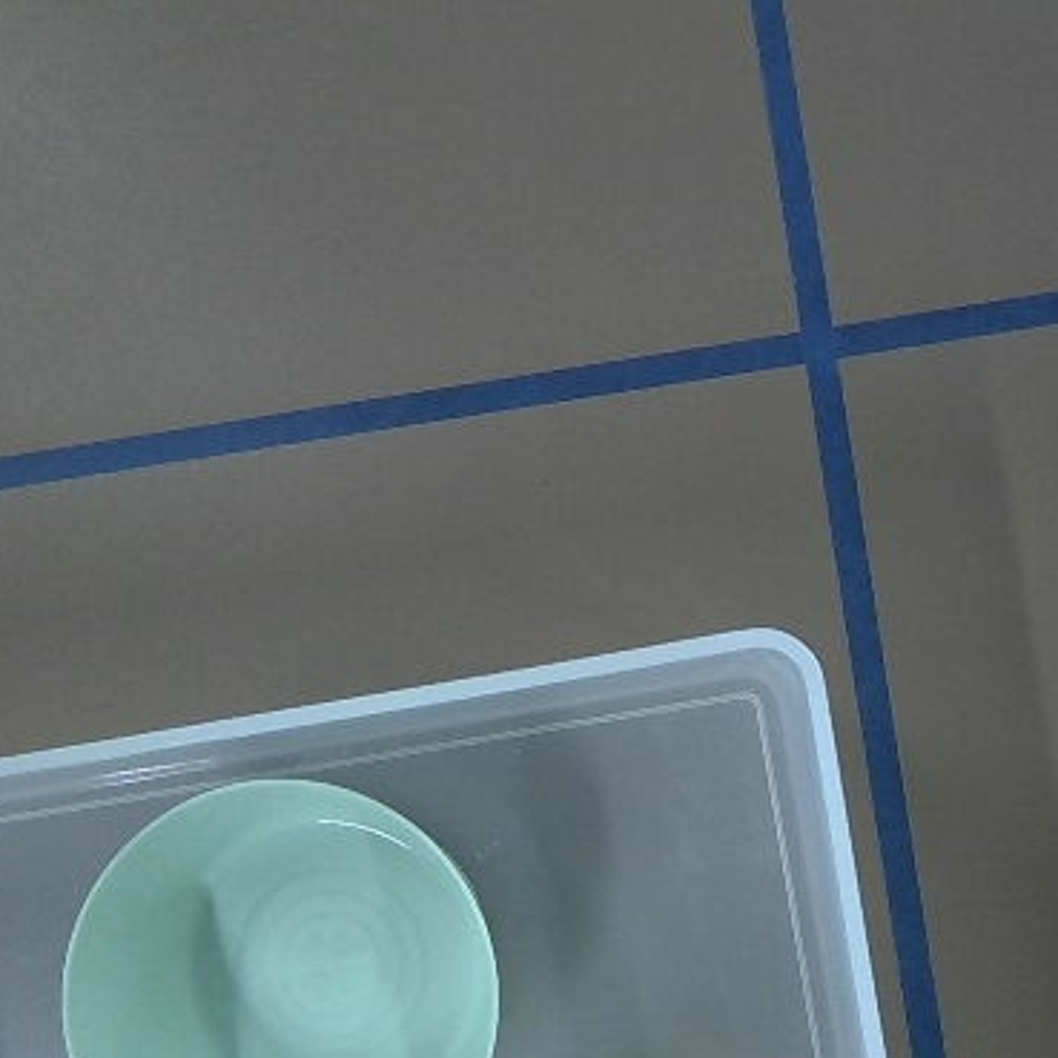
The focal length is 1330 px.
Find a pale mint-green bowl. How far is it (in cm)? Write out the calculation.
Pixel: (276, 967)
Endpoints: (64, 1002), (497, 1002)
Apparent size = 497 - 64 = 433 px
Physical size ≈ 12.0 cm
Distance = focal length · physical size / apparent size = 1330 · 12.0 / 433 = 36.9 cm
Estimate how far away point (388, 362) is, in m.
0.41
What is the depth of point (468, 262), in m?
0.41
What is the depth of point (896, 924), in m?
0.40
